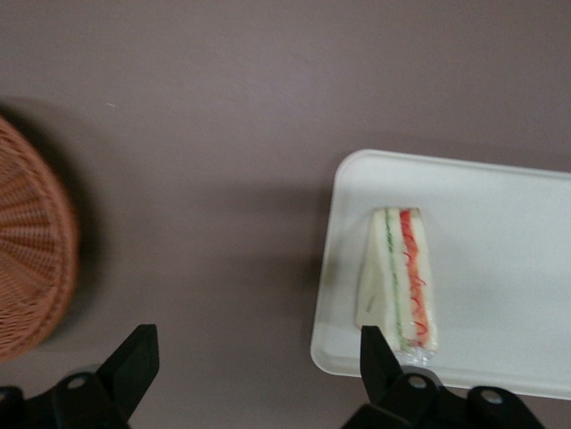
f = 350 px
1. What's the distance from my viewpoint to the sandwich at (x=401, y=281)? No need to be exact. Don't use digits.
Thirteen inches.
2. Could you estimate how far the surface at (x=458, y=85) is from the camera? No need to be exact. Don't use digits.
Fourteen inches.
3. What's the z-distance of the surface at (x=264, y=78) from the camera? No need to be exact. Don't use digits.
Fourteen inches.
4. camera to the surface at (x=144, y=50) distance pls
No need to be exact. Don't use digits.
Fourteen inches.
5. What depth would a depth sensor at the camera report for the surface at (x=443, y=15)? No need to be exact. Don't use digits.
Thirteen inches.
